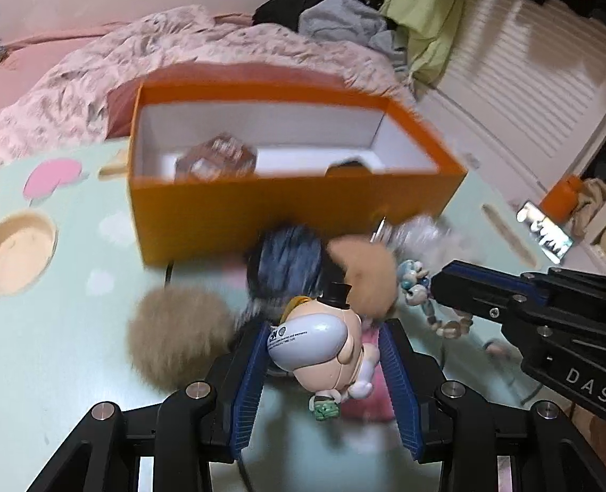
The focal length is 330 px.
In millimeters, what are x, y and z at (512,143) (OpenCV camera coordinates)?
(561, -277, 722)

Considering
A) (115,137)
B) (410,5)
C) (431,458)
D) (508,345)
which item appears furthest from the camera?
(410,5)

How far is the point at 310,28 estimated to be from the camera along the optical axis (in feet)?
3.296

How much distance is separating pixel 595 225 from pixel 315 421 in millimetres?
780

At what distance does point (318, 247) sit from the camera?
0.165 meters

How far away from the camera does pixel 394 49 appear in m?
0.962

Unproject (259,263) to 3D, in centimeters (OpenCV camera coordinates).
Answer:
(-2.2, 0.9, 16.5)

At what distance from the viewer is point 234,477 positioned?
121mm

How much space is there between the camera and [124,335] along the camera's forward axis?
15.4cm

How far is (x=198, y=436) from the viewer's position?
0.062 meters

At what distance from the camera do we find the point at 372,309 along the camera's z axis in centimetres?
17.9

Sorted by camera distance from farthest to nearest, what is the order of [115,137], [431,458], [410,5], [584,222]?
[410,5] → [584,222] → [115,137] → [431,458]

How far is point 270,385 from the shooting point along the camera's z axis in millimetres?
158

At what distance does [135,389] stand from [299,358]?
0.321ft

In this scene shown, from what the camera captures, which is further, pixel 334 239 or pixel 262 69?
pixel 262 69

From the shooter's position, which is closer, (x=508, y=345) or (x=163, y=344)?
(x=163, y=344)

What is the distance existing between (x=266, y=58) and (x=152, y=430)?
0.926 m

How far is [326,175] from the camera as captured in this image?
7.02 inches

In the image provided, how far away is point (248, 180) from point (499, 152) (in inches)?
33.70

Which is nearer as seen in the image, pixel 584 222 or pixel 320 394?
pixel 320 394

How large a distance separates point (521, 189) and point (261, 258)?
826mm

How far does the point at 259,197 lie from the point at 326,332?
3.87 inches

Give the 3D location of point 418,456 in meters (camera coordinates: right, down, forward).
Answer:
(0.026, 0.048, 0.060)
